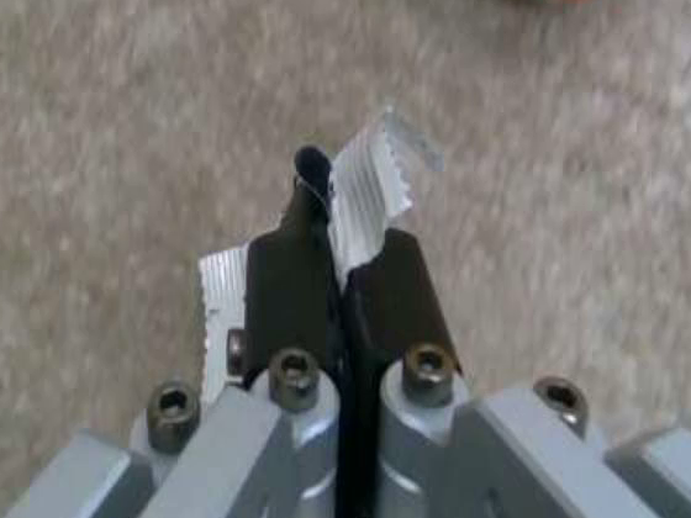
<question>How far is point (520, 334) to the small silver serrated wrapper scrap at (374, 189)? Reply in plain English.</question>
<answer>The direct distance between point (520, 334) and the small silver serrated wrapper scrap at (374, 189) works out to 6.4 cm.</answer>
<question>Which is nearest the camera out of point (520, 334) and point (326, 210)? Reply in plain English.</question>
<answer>Out of point (520, 334) and point (326, 210), closest to the camera is point (326, 210).</answer>
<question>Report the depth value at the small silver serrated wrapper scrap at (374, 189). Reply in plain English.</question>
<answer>The range from the camera to the small silver serrated wrapper scrap at (374, 189) is 12.5 cm.</answer>
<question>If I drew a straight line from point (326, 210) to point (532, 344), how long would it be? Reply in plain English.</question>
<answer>Measured in 3D, the distance from point (326, 210) to point (532, 344) is 7.1 cm.</answer>
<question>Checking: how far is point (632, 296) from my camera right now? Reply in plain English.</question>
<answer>Point (632, 296) has a depth from the camera of 17.3 cm.</answer>
